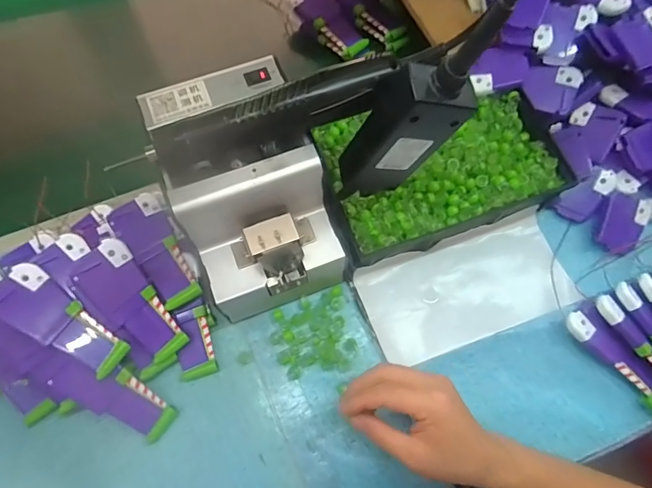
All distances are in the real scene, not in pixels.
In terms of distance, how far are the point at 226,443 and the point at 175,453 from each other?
4.8 centimetres

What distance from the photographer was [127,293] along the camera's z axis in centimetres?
40.4

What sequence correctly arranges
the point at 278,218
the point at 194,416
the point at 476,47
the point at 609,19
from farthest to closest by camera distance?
the point at 609,19, the point at 194,416, the point at 278,218, the point at 476,47

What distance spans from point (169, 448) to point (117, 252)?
19.0 cm

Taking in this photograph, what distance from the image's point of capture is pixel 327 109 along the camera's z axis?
1.090 ft

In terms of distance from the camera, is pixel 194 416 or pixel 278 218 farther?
pixel 194 416

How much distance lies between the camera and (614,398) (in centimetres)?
43.5

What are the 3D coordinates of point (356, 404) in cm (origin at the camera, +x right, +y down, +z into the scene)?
(2.4, 12.8, 34.2)

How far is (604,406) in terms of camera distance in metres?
0.431

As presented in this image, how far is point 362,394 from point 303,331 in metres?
0.112

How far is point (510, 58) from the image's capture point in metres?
0.485

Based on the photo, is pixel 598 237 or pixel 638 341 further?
pixel 598 237

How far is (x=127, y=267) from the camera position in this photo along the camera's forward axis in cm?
40.5

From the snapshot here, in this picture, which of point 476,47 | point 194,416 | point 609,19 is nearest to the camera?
point 476,47

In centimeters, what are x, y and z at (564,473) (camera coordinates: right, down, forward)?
(20.0, 19.2, 35.7)

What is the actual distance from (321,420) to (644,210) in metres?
0.412

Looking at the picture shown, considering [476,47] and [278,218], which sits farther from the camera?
[278,218]

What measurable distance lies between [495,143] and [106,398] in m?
0.458

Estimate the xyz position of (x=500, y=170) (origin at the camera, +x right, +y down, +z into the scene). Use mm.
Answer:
(180, -75, 457)

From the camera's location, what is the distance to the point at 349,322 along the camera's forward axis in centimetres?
44.8

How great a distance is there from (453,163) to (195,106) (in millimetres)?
256

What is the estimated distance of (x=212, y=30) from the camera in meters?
0.632

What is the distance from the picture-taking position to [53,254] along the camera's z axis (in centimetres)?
40.6
